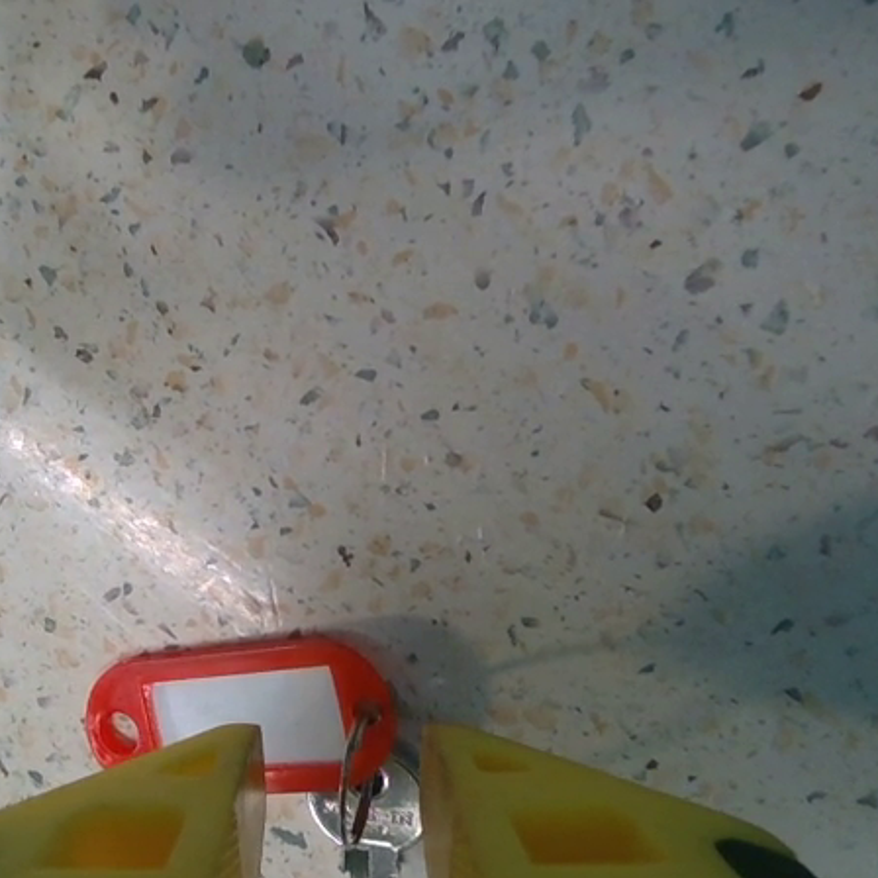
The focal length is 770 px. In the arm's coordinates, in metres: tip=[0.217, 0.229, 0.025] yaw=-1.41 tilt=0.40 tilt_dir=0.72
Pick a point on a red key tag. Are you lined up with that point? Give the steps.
Red key tag: pixel (316, 696)
Spot straight below the gripper: (362, 716)
Gap right in the image ≈ -0.006 m
Gap up in the image ≈ 0.003 m
Image right, in the arm's axes = (cos(yaw), sin(yaw)) = (cos(-1.41), sin(-1.41)) = (0.160, -0.987)
Image up, in the arm's axes = (-sin(yaw), cos(yaw)) = (0.987, 0.160)
Move = gap right × image right + gap up × image up = -0.006 × (0.160, -0.987) + 0.003 × (0.987, 0.160) = (0.002, 0.006) m
New position = tip + move = (0.217, 0.229) + (0.002, 0.006) = (0.219, 0.235) m
Distance to move = √(0.002² + 0.006²) = 0.006 m
Lined up (within 0.02 m)? 0.006 < 0.02, so yes
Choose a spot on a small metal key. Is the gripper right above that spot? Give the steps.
Small metal key: pixel (394, 828)
Spot straight below the gripper: (362, 716)
Gap right in the image ≈ 0.004 m
Gap up in the image ≈ -0.018 m
Image right, in the arm's axes = (cos(yaw), sin(yaw)) = (cos(-1.41), sin(-1.41)) = (0.160, -0.987)
Image up, in the arm's axes = (-sin(yaw), cos(yaw)) = (0.987, 0.160)
Move = gap right × image right + gap up × image up = 0.004 × (0.160, -0.987) + (-0.018) × (0.987, 0.160) = (-0.017, -0.007) m
New position = tip + move = (0.217, 0.229) + (-0.017, -0.007) = (0.200, 0.222) m
Distance to move = √((-0.017)² + (-0.007)²) = 0.018 m
Lined up (within 0.02 m)? 0.018 < 0.02, so yes
